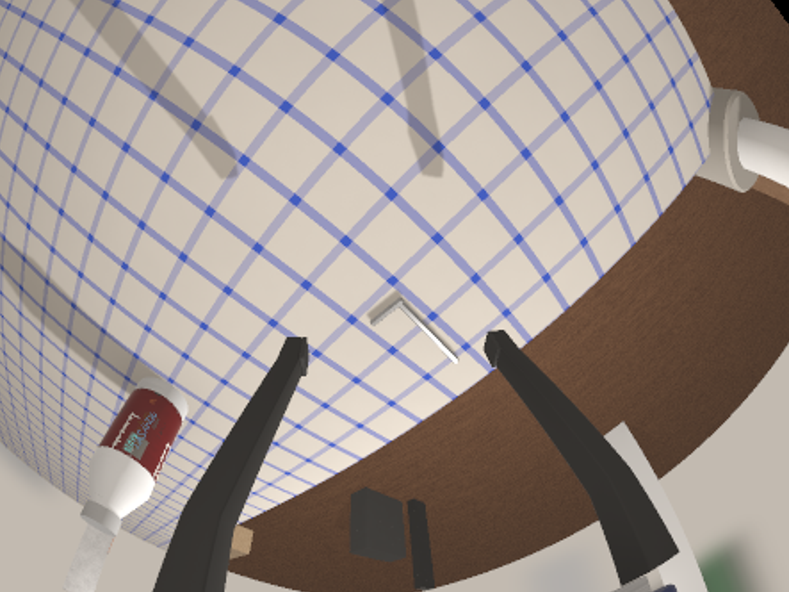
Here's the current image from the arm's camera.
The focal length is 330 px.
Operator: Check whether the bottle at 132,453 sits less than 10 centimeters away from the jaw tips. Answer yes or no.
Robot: No
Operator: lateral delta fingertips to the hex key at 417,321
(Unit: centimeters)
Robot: Just about 2.0 centimeters right.
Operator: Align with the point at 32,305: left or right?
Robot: left
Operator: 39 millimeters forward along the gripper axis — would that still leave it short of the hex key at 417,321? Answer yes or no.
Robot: Yes
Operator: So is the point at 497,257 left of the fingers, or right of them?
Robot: I'm going with right.
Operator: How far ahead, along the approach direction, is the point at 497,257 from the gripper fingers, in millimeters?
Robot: About 53 millimeters, forward only.
